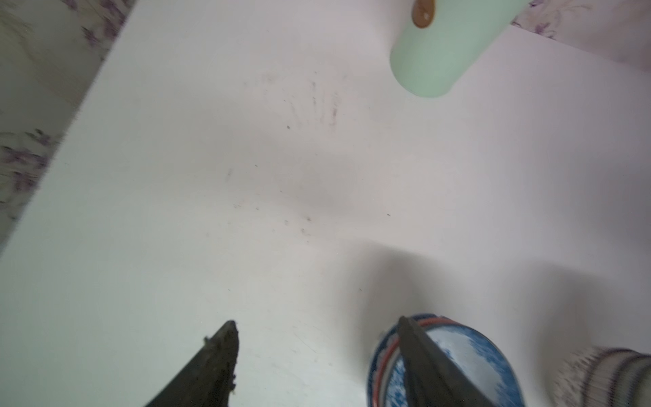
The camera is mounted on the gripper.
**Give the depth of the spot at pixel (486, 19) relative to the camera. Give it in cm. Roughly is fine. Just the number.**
22

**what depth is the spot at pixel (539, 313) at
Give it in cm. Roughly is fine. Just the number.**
28

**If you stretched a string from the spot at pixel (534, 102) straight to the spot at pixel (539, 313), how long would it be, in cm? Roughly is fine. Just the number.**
30

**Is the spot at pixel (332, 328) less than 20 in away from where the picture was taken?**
Yes

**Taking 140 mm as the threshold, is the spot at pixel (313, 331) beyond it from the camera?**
Yes

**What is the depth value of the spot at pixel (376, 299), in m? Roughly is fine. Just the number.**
0.26

